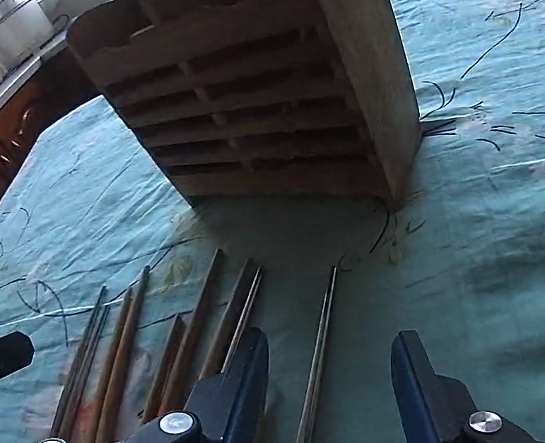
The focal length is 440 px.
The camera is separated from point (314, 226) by 213 millimetres.
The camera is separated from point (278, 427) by 151 millimetres.
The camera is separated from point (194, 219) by 264 millimetres.
